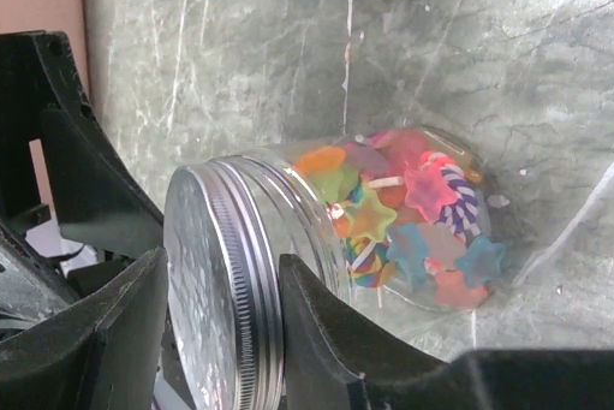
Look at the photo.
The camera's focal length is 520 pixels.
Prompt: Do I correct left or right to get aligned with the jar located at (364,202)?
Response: Right.

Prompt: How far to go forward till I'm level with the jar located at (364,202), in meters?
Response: Approximately 0.048 meters.

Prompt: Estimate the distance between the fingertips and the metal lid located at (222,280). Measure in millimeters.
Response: Approximately 7 millimeters.

